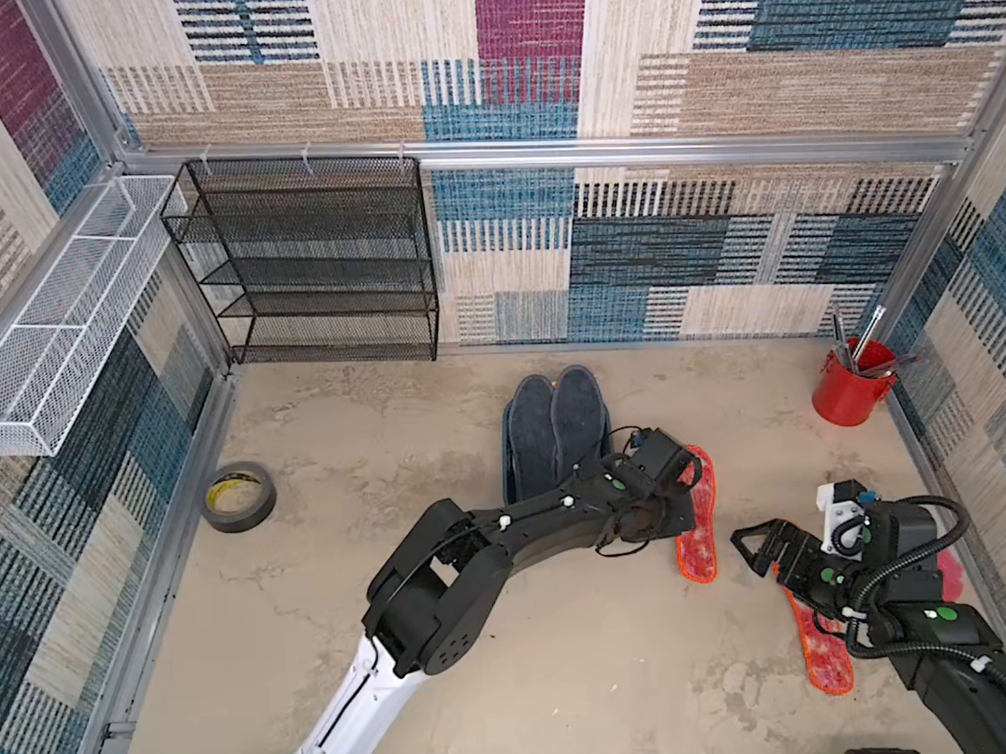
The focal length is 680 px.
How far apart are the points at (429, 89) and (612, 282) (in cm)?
43.8
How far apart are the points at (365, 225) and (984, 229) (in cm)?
91.8
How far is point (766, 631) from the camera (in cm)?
89.9
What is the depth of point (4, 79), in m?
0.757
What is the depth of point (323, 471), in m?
1.077
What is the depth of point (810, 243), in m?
1.124
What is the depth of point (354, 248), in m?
1.105
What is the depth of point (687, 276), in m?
1.167
